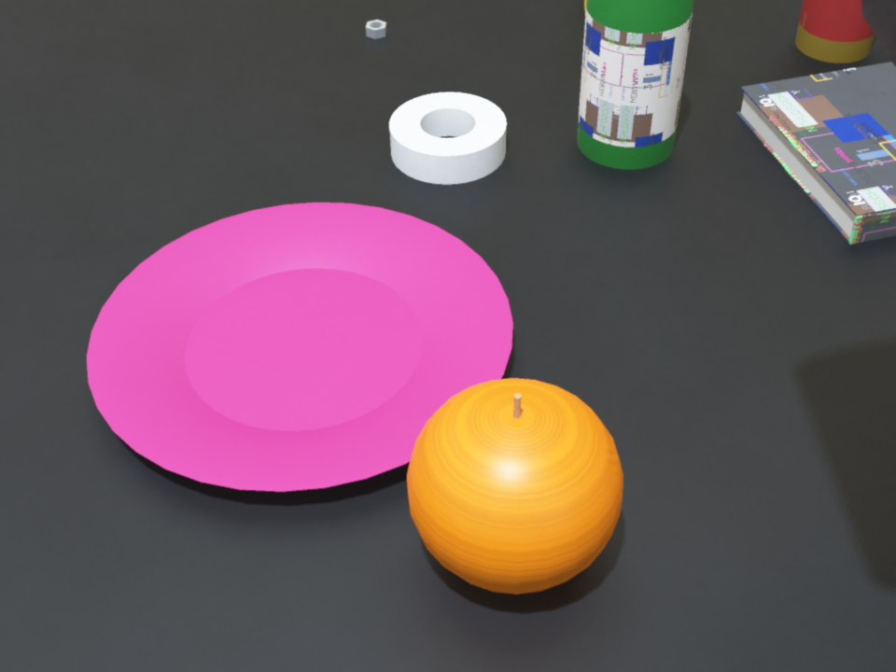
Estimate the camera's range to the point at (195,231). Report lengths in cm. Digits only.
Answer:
58.8
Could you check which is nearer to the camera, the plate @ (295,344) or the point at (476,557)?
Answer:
point at (476,557)
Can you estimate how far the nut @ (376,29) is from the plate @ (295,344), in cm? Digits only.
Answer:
30.4
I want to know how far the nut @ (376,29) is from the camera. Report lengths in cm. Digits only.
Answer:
75.9
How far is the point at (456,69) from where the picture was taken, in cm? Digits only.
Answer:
73.2
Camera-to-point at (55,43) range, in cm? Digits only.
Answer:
76.7
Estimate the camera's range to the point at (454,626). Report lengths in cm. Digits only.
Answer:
42.9
